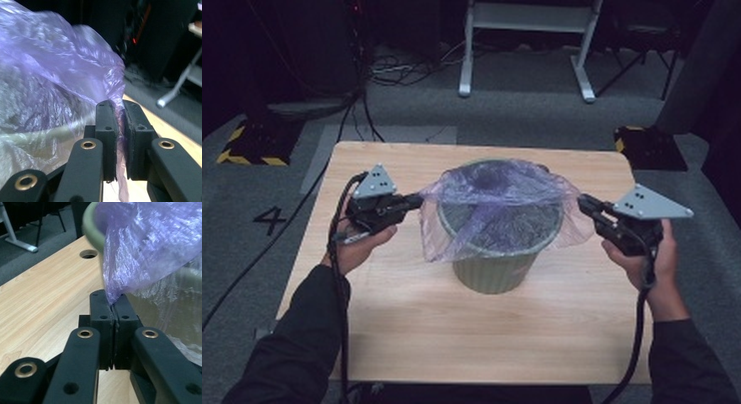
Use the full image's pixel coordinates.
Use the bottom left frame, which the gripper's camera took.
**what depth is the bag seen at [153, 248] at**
0.101 metres.

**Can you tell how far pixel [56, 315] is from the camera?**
Its depth is about 0.342 metres.

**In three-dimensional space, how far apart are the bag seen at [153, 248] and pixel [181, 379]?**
Approximately 0.071 metres.

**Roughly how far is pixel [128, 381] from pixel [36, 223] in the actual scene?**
2.420 metres or so.

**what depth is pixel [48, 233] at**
Close to 2.094 metres.

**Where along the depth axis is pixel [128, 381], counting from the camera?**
0.253 metres from the camera.

